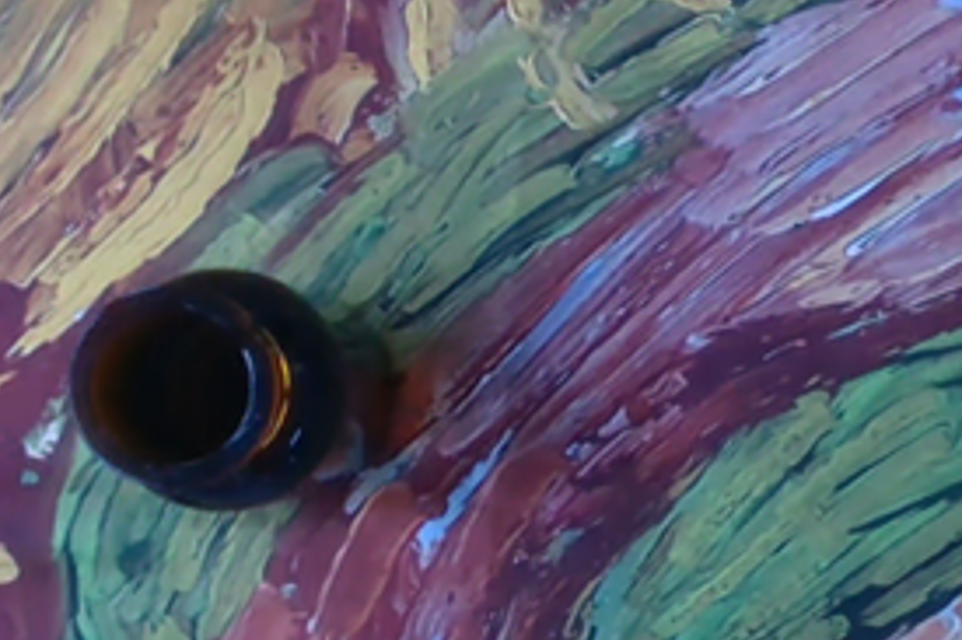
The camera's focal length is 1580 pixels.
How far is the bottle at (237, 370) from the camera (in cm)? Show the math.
Actual span ≈ 5.3 cm
Edge pixels: (174, 496), (281, 284)
Span in pixels = √((281 − 174)² + (496 − 284)²) = 237 px
Depth = focal length × actual span / span in pixels = 1580 × 5.3 / 237 = 35.3 cm
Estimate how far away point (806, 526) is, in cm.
42.7
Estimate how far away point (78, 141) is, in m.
0.43
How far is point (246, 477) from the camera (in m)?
0.34
